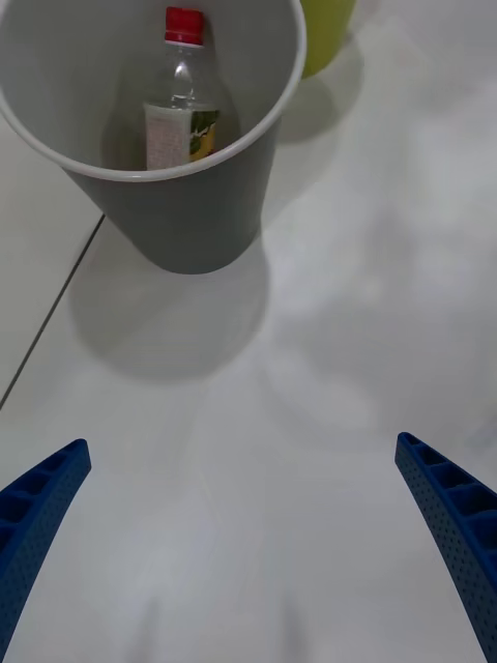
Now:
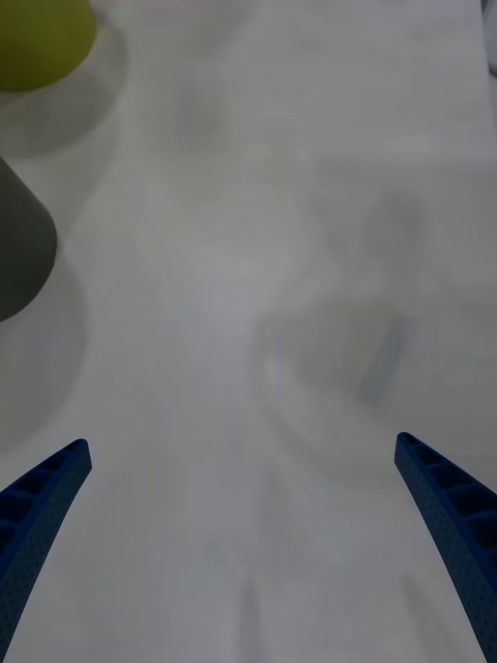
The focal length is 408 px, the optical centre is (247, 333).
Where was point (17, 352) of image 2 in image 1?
[200, 306]
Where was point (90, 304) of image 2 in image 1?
[274, 290]
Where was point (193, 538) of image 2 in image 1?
[308, 504]
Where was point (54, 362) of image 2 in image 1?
[230, 326]
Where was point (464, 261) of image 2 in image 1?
out of view
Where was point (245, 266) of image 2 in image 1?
[410, 310]
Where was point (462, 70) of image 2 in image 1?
out of view
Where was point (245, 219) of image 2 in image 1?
[422, 271]
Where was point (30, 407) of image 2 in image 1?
[201, 356]
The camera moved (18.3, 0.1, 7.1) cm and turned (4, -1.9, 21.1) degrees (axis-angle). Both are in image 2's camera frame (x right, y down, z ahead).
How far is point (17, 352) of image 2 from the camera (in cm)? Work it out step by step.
Same point in image 1: (200, 306)
Lens distortion: small
With the camera's turn undone = (200, 306) rotated by (-4, 1.9, -21.1) degrees = (212, 350)
Parallax in x = 212 - 17 = 195 px
Pixels from centre = 212 - 247 = -35 px
Depth = (focal length · move right - pixels from centre · move ahead) / parallax = (408 · 18.3 - (-35) · 7.1) / 195 = (7466.4 - (-248.5)) / 195 = 7714.9 / 195 = 39.6 cm
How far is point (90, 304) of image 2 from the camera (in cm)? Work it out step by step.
Same point in image 1: (274, 290)
Lens distortion: small
With the camera's turn undone = (274, 290) rotated by (-4, 1.9, -21.1) degrees = (275, 309)
Parallax in x = 275 - 90 = 185 px
Pixels from centre = 275 - 247 = 28 px
Depth = (focal length · move right - pixels from centre · move ahead) / parallax = (408 · 18.3 - 28 · 7.1) / 185 = (7466.4 - 198.8) / 185 = 7267.6 / 185 = 39.3 cm
